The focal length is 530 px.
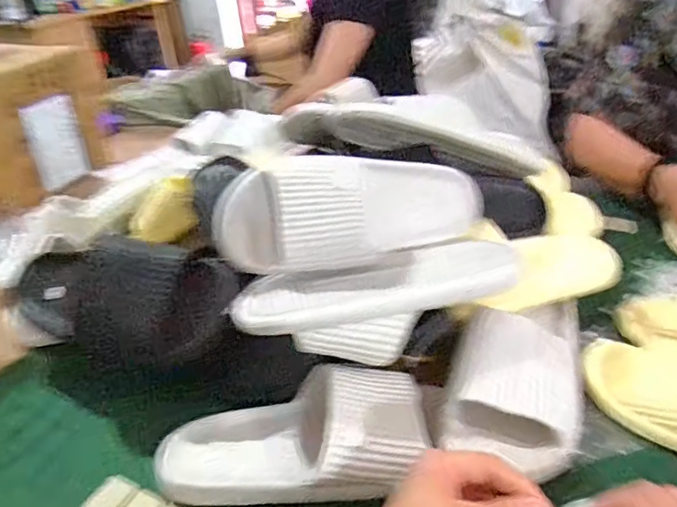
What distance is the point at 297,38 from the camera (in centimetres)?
152.5

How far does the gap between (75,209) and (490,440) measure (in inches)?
25.02

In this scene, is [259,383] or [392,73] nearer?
[259,383]

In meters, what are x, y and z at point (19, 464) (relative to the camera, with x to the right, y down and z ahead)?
(-0.291, 0.193, 0.487)

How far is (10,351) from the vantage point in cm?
66.2

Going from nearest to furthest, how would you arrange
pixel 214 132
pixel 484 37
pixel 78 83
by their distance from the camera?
1. pixel 214 132
2. pixel 78 83
3. pixel 484 37

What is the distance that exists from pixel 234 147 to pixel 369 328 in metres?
0.60

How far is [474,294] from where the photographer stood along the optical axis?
51.2cm

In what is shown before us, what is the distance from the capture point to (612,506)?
1.064ft

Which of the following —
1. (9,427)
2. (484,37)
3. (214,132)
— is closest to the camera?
(9,427)

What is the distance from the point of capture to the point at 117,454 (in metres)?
0.50

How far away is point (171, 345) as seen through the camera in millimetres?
529

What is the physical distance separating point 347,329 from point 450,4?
2114 millimetres

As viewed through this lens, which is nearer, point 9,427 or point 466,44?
point 9,427

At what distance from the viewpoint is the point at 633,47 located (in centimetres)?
82.9

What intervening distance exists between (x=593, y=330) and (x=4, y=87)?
37.72 inches

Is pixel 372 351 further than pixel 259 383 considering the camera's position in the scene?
No

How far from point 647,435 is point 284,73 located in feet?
4.56

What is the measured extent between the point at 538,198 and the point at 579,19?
2291mm

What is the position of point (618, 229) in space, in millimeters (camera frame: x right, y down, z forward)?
(414, -36, 787)

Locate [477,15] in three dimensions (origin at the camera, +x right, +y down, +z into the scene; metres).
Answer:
(0.558, -0.953, 2.131)

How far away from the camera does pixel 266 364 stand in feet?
1.71

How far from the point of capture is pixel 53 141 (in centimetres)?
98.3
